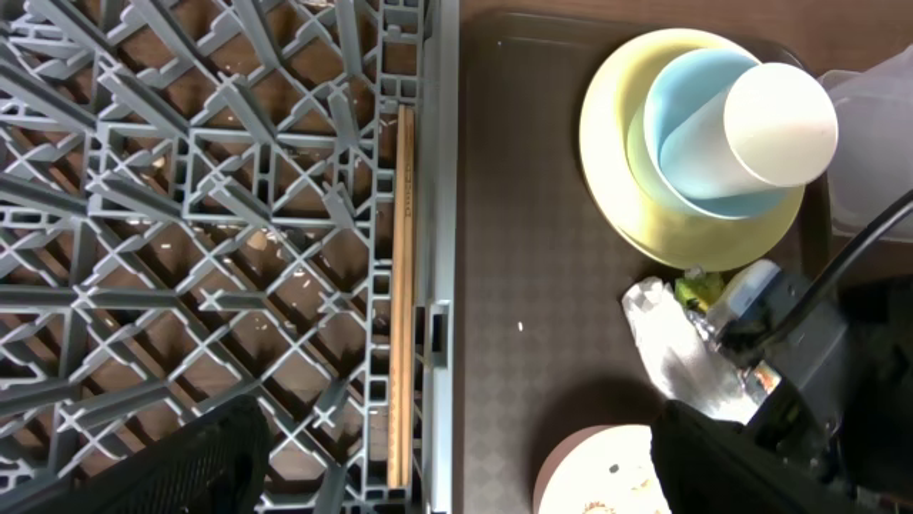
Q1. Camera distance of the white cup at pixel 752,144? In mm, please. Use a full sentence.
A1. The range from the camera to the white cup at pixel 752,144 is 266 millimeters.

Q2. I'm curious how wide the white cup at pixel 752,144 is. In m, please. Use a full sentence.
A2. The width across the white cup at pixel 752,144 works out to 0.07 meters.

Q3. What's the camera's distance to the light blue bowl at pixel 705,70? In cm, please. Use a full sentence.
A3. The distance between the lens and the light blue bowl at pixel 705,70 is 32 centimeters.

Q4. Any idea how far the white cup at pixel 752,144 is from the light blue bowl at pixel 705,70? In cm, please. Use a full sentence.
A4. Between the white cup at pixel 752,144 and the light blue bowl at pixel 705,70, the distance is 8 centimeters.

